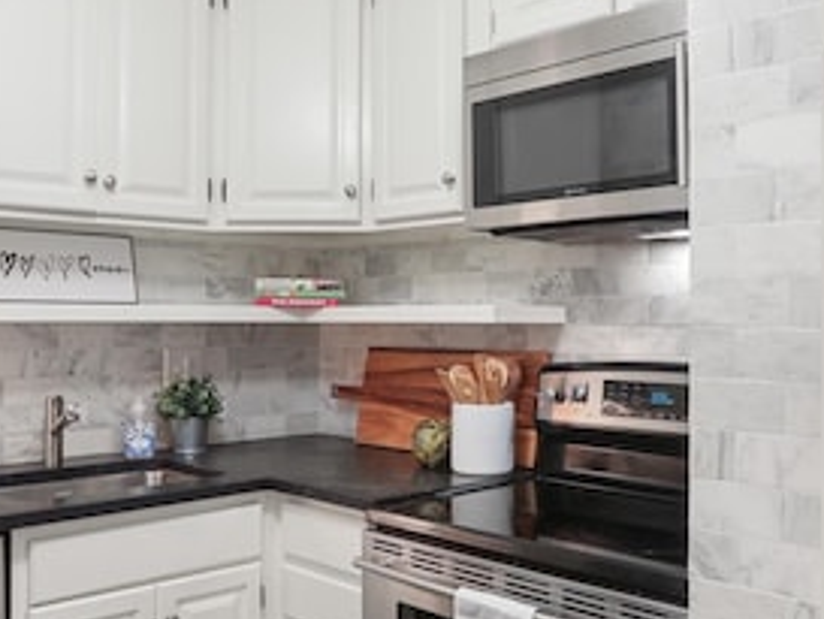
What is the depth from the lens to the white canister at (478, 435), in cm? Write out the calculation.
Opposite edges: (482, 403), (482, 477)
Physical size across the view ≈ 20.2 cm
Size in the image = 477 − 403 = 74 px
Focal length ≈ 910 px
Distance = focal length × physical size / size in the image = 910 × 20.2 / 74 = 248.4 cm
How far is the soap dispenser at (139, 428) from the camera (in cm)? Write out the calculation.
Opposite edges: (139, 397), (139, 459)
Physical size across the view ≈ 18.7 cm
Size in the image = 459 − 397 = 62 px
Distance = focal length × physical size / size in the image = 910 × 18.7 / 62 = 274.5 cm
